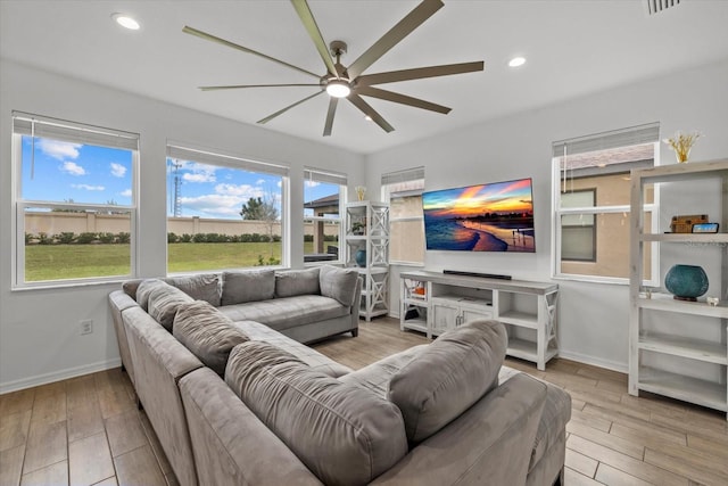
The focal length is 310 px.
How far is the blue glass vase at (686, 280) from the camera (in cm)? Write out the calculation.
Opposite edges: (663, 282), (709, 282)
True span ≈ 34.7 cm
Apparent span = 709 - 663 = 46 px
Distance = focal length × true span / apparent span = 310 × 34.7 / 46 = 233.8 cm
